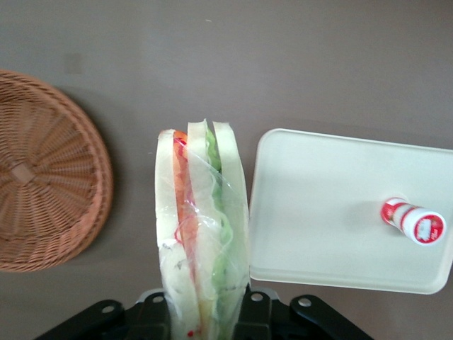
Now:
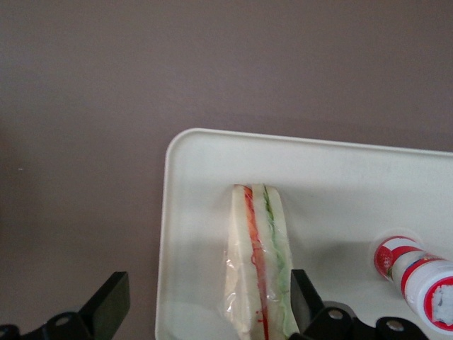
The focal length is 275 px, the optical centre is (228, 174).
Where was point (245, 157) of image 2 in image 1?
[307, 148]
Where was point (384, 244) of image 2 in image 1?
[387, 202]
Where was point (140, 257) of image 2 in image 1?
hidden
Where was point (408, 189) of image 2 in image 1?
[402, 169]
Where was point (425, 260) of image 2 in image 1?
[414, 208]
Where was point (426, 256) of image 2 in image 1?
[414, 206]
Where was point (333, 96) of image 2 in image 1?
[363, 110]
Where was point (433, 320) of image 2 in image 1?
[418, 239]
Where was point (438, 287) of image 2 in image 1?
[421, 220]
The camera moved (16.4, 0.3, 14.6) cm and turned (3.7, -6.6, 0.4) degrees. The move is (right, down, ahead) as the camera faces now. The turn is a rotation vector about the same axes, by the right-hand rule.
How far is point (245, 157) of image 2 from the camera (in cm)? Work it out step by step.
In image 1: (307, 148)
Lens distortion: small
Without the rotation = (307, 148) rotated by (-3.7, 6.6, -0.4) degrees = (342, 164)
Disparity in x = 342 - 245 = 97 px
Pixels from centre = 342 - 228 = 114 px
Depth = (focal length * move right - pixels from centre * move ahead) / disparity = (275 * 16.4 - 114 * 14.6) / 97 = (4510 - 1664.4) / 97 = 2845.6 / 97 = 29.3 cm
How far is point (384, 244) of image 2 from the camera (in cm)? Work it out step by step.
In image 1: (387, 202)
Lens distortion: small
Without the rotation = (387, 202) rotated by (-3.7, 6.6, -0.4) degrees = (435, 222)
Disparity in x = 435 - 384 = 51 px
Pixels from centre = 435 - 228 = 207 px
Depth = (focal length * move right - pixels from centre * move ahead) / disparity = (275 * 16.4 - 207 * 14.6) / 51 = (4510 - 3022.2) / 51 = 1487.8 / 51 = 29.2 cm
